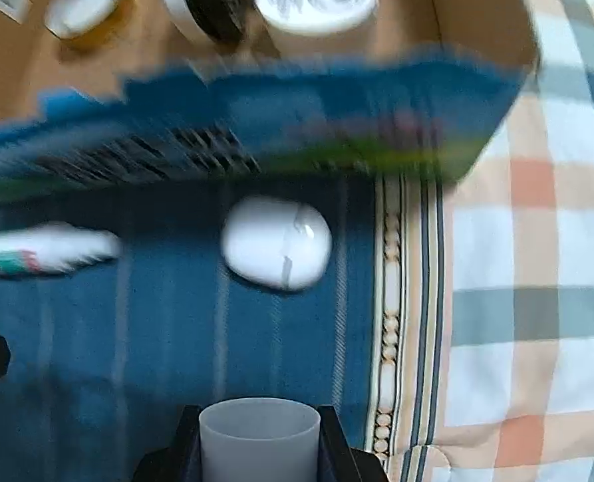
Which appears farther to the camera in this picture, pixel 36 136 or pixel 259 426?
pixel 36 136

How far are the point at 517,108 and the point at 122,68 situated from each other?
258mm

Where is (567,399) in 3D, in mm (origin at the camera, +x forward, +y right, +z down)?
(184, 157, 81)

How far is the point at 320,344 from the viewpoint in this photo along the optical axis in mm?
210

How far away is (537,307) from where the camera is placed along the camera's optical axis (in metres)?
0.196

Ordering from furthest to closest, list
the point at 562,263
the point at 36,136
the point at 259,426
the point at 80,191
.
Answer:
the point at 80,191
the point at 562,263
the point at 36,136
the point at 259,426

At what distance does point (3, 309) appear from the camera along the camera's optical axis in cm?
24.4

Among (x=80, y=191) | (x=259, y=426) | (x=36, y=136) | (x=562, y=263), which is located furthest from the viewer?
(x=80, y=191)

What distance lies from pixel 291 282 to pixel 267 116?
91 mm

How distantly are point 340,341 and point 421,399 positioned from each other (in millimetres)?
54

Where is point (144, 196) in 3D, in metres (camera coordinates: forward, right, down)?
(0.236, -0.091, -0.029)

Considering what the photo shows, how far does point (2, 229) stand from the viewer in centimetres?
25.3

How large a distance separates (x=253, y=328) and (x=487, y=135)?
0.151 meters

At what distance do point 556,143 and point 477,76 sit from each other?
145 mm

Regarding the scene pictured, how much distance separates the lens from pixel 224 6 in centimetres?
20.0

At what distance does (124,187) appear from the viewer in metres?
0.239

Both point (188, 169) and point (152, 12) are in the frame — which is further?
point (152, 12)

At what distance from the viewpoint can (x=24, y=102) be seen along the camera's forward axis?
0.265 metres

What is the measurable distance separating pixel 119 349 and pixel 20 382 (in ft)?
0.320

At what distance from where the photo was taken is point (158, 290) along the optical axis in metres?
0.227

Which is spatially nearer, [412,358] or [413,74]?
[413,74]

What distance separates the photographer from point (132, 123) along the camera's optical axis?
0.466ft

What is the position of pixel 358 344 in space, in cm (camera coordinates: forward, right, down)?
(20.8, 3.2, 5.3)
